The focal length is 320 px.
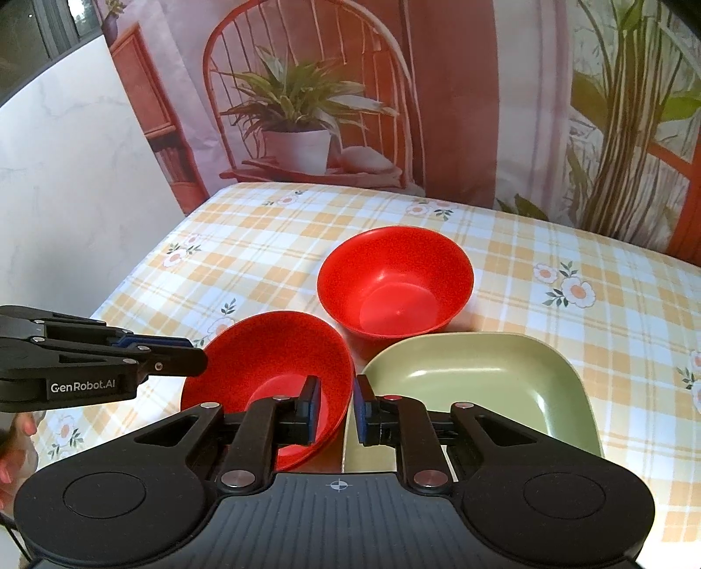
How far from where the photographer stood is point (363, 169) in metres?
0.51

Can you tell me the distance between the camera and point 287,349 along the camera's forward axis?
0.22 m

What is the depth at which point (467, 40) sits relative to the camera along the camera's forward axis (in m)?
0.27

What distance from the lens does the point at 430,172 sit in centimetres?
45.9

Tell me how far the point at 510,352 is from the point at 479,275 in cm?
11.3

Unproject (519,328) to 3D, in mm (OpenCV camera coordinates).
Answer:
(155, 20, 244)

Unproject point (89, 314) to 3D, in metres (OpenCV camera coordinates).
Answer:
(-0.881, 0.030, 0.933)

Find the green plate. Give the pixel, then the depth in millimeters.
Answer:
(486, 385), 205 millimeters

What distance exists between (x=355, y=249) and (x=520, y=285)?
16.0 cm

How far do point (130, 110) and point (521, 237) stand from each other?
106.6 centimetres

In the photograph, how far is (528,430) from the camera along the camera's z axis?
0.229ft

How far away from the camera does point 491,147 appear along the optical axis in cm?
37.1

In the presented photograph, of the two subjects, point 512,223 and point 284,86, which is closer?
point 512,223

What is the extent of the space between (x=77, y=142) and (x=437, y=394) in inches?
43.74

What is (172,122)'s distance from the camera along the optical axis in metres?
0.62

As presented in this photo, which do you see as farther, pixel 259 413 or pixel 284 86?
pixel 284 86

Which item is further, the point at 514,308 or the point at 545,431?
the point at 514,308

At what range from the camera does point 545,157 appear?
332 mm
